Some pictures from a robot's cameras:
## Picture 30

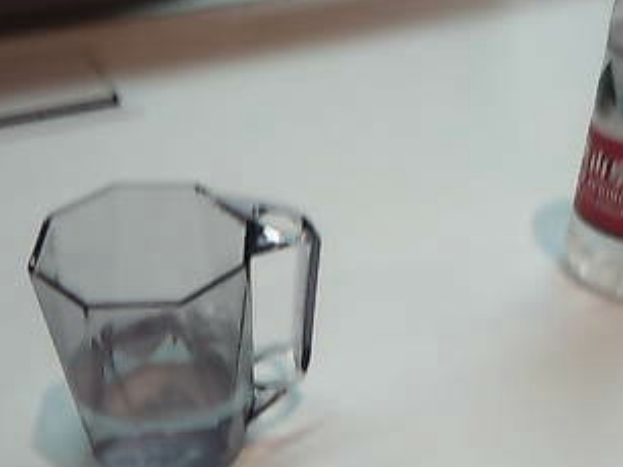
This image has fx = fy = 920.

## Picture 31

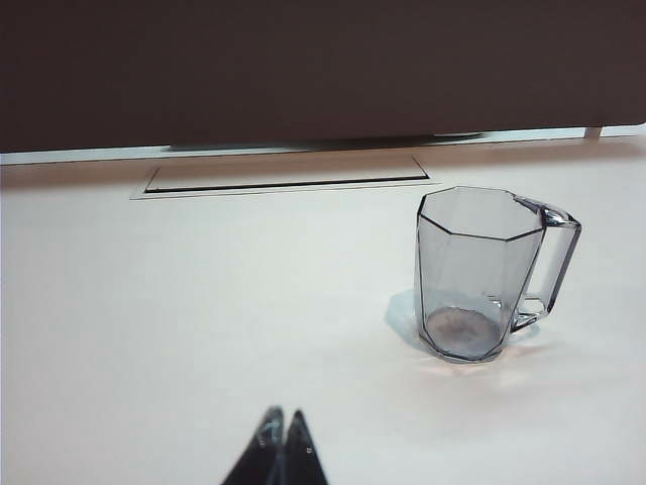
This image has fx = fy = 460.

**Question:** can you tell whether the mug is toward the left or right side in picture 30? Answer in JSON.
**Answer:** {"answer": "left"}

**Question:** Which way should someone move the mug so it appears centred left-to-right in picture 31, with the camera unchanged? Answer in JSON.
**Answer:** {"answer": "left"}

